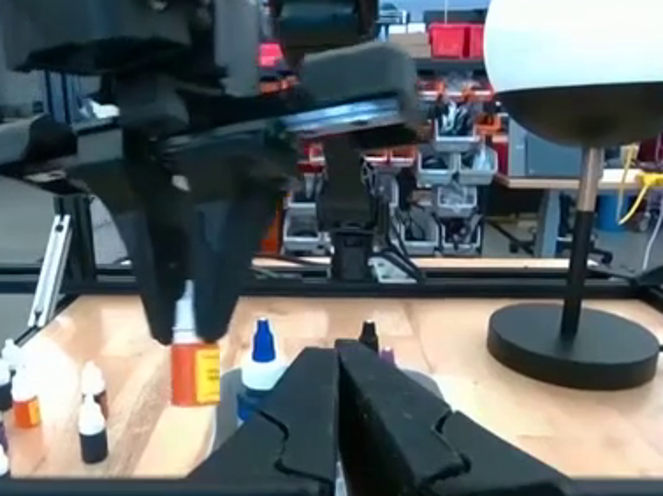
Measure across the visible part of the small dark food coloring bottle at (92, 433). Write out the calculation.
True size ≈ 4.5 cm
Edges: (88, 398), (96, 460)
Apparent size = sqrt((96 - 88)^2 + (460 - 398)^2) = 63 px
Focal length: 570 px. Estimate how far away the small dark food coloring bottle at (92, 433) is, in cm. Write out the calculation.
Distance from the camera = focal length * true size / apparent size = 570 * 4.5 / 63 = 40.7 cm
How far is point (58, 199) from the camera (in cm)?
71.0
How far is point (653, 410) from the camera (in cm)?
46.1
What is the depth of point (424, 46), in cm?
212.4
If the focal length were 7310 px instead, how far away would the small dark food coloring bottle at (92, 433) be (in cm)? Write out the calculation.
Distance from the camera = focal length * true size / apparent size = 7310 * 4.5 / 63 = 522.1 cm
